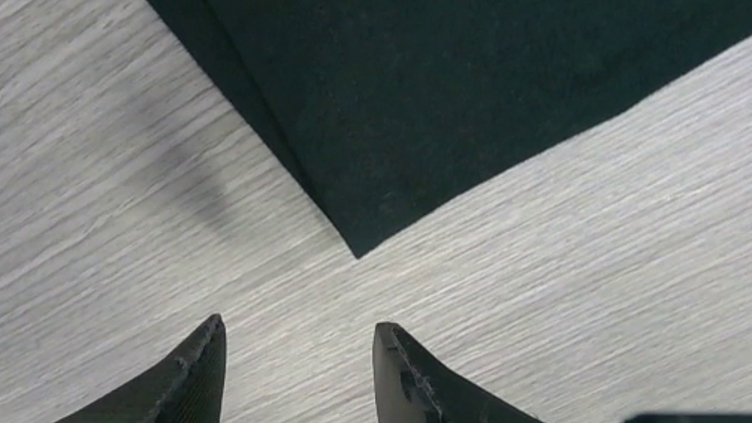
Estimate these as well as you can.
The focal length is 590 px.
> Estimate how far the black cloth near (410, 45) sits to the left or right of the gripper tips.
Right: 0.026 meters.
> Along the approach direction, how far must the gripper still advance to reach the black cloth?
Around 0.048 meters.
